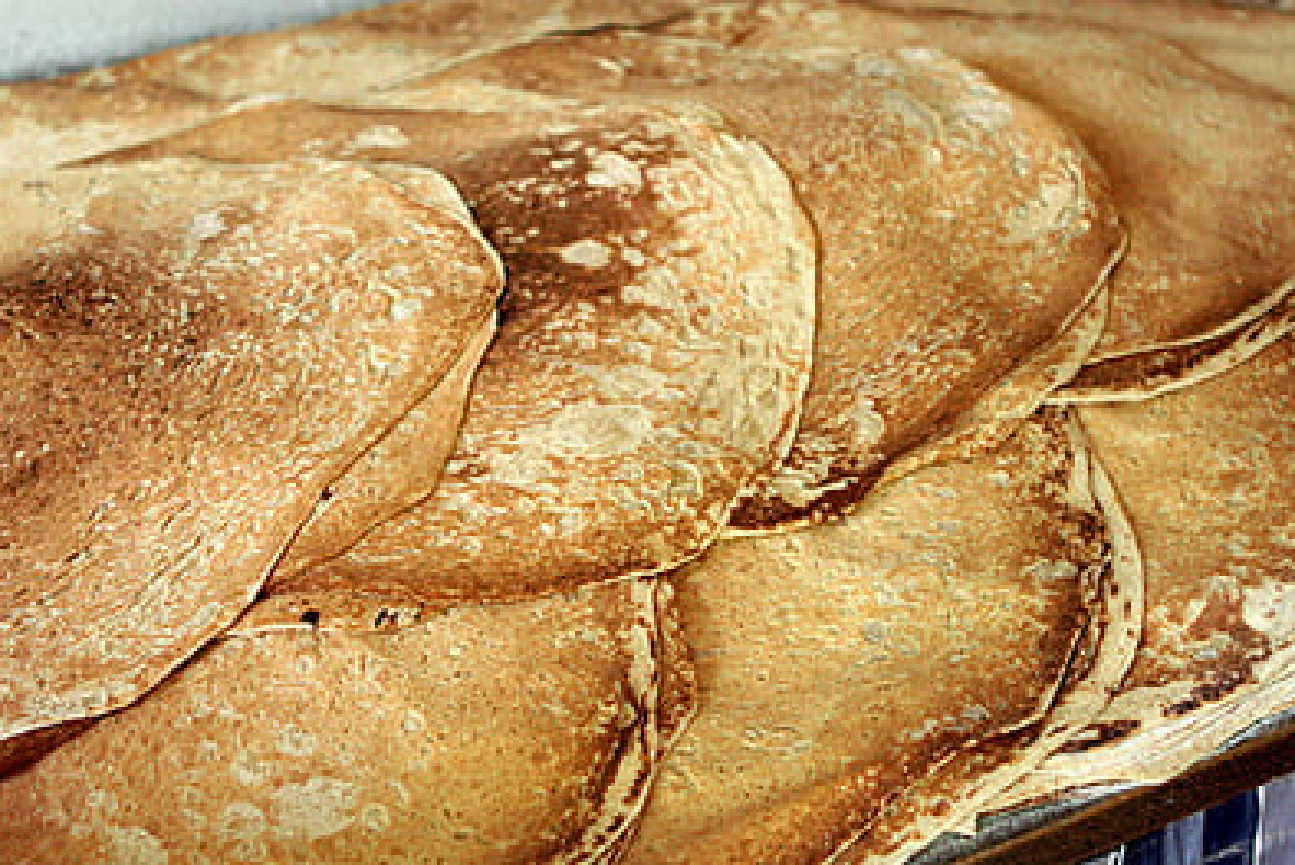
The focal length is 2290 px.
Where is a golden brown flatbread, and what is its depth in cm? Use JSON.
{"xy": [586, 340], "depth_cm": 133.7}
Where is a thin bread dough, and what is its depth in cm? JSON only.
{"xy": [872, 228], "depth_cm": 143.4}
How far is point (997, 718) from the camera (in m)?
1.205
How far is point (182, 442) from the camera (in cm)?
125.9
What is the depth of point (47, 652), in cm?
116.0
